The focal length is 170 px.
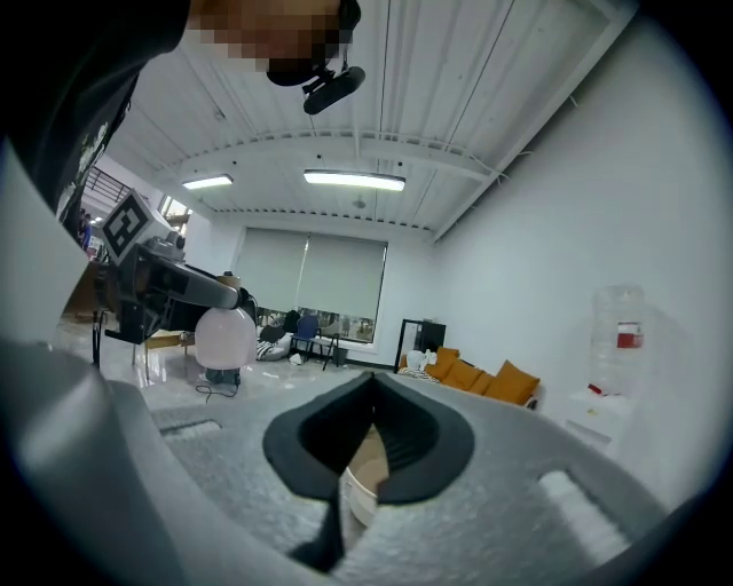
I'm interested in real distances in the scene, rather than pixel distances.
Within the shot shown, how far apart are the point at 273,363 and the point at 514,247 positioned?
374.1cm

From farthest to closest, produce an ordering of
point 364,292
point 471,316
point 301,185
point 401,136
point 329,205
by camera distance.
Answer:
point 364,292 > point 329,205 > point 301,185 > point 471,316 > point 401,136

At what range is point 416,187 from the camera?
234.8 centimetres

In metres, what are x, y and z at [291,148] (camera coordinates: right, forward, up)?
(-0.925, 1.617, 1.655)

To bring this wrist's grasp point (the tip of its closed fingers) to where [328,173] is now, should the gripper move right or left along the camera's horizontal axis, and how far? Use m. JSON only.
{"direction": "left", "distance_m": 0.479}

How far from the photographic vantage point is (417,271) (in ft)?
11.86

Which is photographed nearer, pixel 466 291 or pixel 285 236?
pixel 466 291

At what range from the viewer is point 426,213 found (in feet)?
9.84

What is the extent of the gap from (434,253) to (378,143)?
2.60 metres

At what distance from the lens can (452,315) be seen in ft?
8.34

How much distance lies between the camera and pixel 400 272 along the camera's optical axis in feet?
11.90

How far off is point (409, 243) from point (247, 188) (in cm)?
356.2

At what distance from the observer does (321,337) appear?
3372 mm

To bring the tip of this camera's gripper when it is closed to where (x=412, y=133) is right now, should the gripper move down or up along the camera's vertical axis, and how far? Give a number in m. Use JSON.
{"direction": "up", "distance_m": 1.712}

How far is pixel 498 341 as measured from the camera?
1.45m

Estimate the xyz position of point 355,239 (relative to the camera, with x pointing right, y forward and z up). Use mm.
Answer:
(-319, 3871, 1097)

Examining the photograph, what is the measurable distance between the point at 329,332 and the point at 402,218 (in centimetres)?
272.7

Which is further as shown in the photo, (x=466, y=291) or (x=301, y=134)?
(x=466, y=291)

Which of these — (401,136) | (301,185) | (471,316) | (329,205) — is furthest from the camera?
(329,205)

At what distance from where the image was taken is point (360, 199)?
7.717ft

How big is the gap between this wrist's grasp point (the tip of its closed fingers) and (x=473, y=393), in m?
1.79

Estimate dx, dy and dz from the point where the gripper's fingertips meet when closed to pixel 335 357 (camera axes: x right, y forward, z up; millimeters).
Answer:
(-663, 3075, -1313)

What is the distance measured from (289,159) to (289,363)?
10.859ft

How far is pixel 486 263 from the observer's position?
73.76 inches

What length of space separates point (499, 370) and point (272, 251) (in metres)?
4.70

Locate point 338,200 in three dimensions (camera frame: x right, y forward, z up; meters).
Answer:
(-0.588, 3.043, 1.642)
